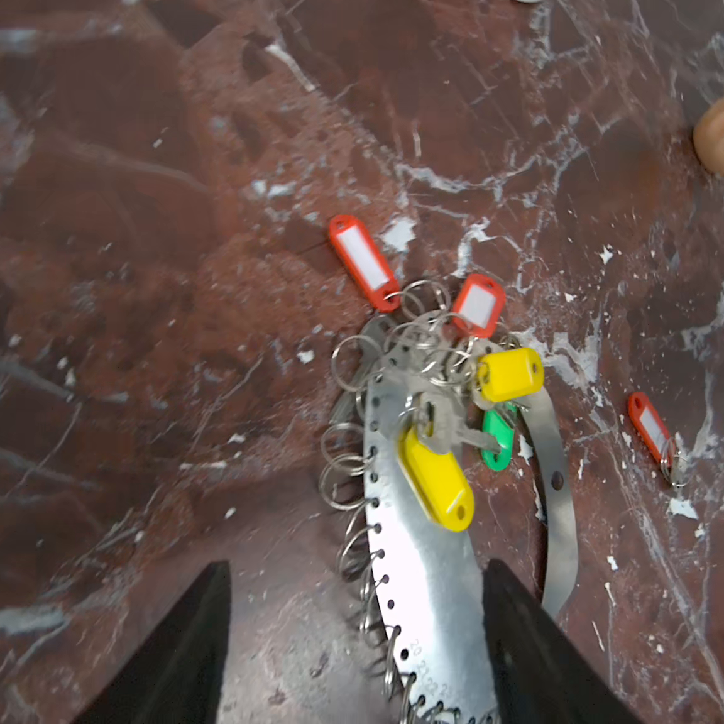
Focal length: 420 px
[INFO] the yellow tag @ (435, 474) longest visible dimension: 1.9 inches
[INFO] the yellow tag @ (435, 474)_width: 0.9 inches
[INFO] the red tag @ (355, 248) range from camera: 7.6 inches
